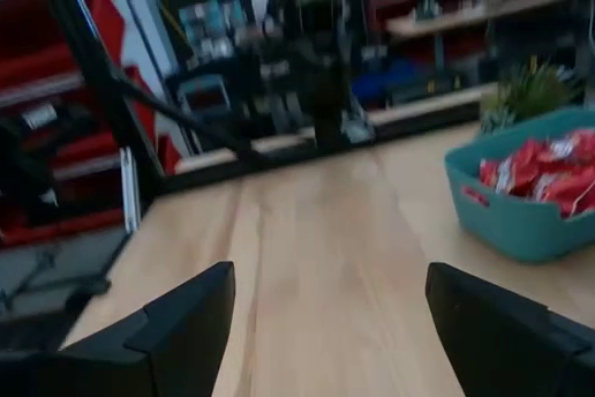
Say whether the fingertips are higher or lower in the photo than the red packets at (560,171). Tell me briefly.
In the photo, the fingertips appear lower than the red packets at (560,171).
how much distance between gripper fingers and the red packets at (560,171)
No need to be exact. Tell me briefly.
The Euclidean distance from the gripper fingertips to the red packets at (560,171) is 13 inches.
